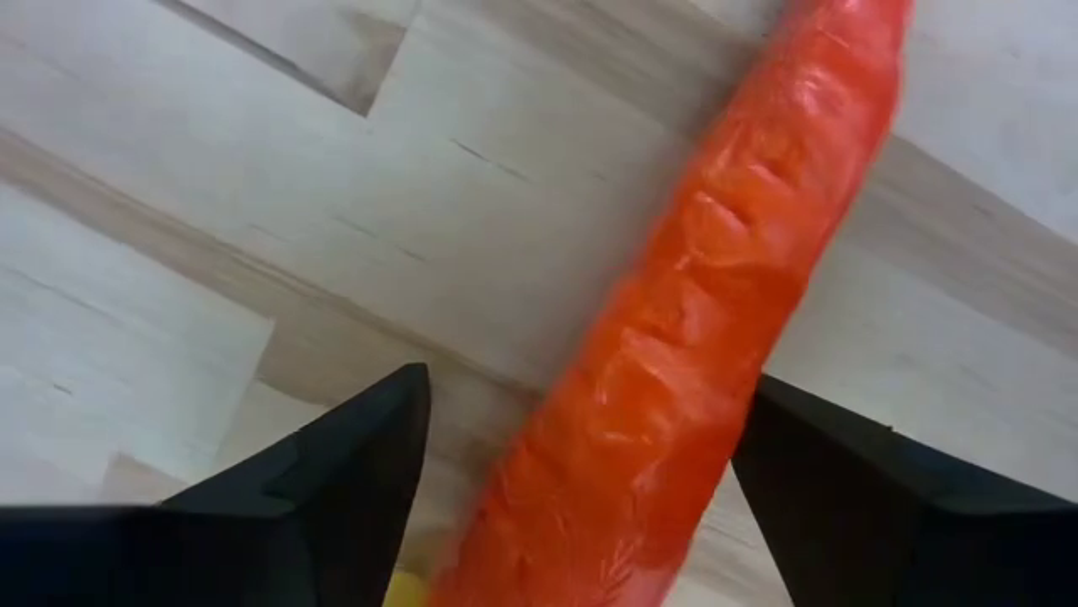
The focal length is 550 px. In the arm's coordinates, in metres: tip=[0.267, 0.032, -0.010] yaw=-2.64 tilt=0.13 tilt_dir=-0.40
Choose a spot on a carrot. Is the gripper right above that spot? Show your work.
Carrot: at (600, 489)
Where the gripper would land: (588, 393)
Error right in the picture ~ 0.000 m
Error up in the picture ~ 0.001 m
Picture right, in the arm's axes = (cos(yaw), sin(yaw)) = (cos(-2.64), sin(-2.64)) = (-0.877, -0.481)
Picture up, in the arm's axes = (-sin(yaw), cos(yaw)) = (0.481, -0.877)
Move = error right * picture right + error up * picture up = 0.000 * (-0.877, -0.481) + 0.001 * (0.481, -0.877) = (0.000, -0.001) m
Target = tip + move = (0.267, 0.032) + (0.000, -0.001) = (0.267, 0.031) m
Distance to move = sqrt(0.000**2 + (-0.001)**2) = 0.001 m
Lined up (within 0.02 m)? 0.001 < 0.02, so yes
